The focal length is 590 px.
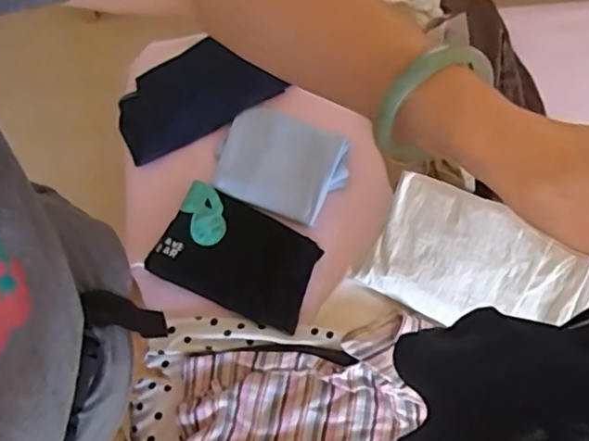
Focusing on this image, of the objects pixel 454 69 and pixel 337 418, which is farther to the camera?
pixel 337 418

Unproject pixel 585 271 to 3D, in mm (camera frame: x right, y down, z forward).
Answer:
(443, 78, 918)

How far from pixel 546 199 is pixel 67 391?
12.47 inches

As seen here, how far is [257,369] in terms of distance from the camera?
0.89m

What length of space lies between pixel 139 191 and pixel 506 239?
595mm

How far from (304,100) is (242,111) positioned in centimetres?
10.6

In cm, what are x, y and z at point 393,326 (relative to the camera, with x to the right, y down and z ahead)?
(15.1, 16.2, 90.9)

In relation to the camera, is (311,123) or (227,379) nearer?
(227,379)

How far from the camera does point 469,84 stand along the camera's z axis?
272 millimetres

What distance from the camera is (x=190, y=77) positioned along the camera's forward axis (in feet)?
3.41

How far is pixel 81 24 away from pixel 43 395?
4.567 feet

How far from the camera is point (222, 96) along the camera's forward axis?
1.03 metres

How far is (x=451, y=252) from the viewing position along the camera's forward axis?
90.8cm

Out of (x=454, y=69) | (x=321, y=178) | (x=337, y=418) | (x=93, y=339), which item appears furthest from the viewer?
(x=321, y=178)

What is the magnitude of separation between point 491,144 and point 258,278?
0.70m

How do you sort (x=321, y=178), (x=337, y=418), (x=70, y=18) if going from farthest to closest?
(x=70, y=18) > (x=321, y=178) > (x=337, y=418)

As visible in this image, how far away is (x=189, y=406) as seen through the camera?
86.3cm

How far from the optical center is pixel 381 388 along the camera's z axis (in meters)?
0.88

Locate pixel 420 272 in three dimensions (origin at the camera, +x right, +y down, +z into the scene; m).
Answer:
(0.191, 0.079, 0.905)

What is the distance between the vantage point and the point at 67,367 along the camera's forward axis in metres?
0.39

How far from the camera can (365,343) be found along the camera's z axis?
89.2cm

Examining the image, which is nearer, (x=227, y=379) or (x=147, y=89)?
(x=227, y=379)

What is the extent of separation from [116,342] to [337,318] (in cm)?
47.9
